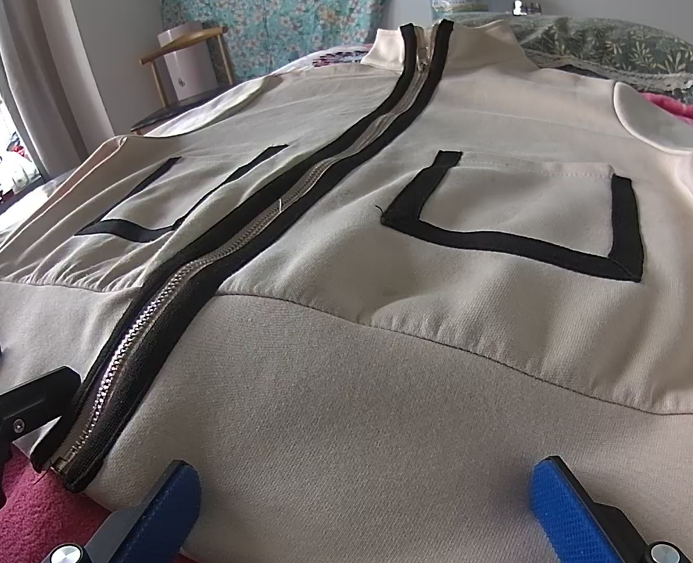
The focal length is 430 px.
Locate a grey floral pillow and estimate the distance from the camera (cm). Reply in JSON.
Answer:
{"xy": [619, 50], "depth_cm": 41.6}

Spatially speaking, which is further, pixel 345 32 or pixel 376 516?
pixel 345 32

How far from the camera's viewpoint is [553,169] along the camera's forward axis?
0.231m

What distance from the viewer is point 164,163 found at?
1.145ft

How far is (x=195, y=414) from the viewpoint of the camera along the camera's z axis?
0.389ft

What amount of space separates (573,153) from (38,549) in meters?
0.347

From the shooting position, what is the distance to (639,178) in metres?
0.215

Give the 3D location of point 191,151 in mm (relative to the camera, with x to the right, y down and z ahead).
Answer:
(-141, -123, 362)

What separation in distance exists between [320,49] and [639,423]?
211.5cm

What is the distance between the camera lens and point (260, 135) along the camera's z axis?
1.185 feet

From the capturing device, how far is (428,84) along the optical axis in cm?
39.7

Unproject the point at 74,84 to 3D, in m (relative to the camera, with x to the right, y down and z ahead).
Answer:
(-1.360, -1.060, 1.676)

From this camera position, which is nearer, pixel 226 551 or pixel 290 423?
pixel 226 551

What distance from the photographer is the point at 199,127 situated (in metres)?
0.415

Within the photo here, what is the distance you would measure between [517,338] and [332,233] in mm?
84

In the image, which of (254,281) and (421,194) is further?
(421,194)

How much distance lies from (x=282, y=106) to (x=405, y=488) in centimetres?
41.3

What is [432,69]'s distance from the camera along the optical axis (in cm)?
40.6
